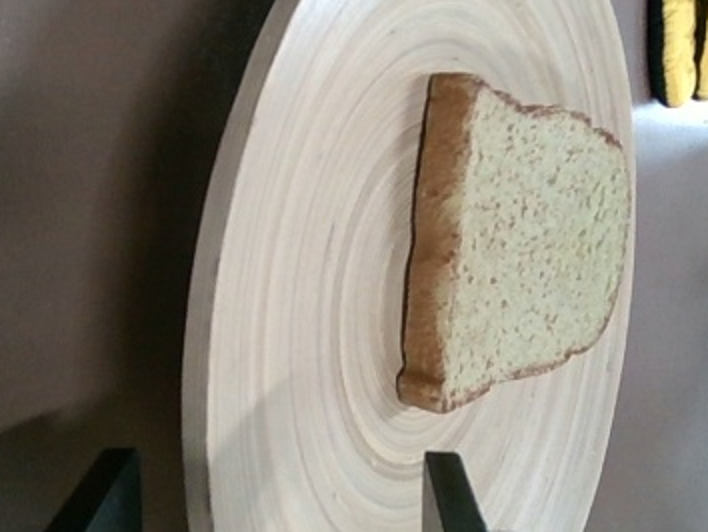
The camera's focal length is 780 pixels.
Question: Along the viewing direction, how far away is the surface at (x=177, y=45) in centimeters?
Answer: 19.9 centimetres.

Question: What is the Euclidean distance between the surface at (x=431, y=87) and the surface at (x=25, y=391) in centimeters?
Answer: 16.4 centimetres.

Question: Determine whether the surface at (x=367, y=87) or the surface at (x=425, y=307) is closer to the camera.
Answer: The surface at (x=367, y=87).

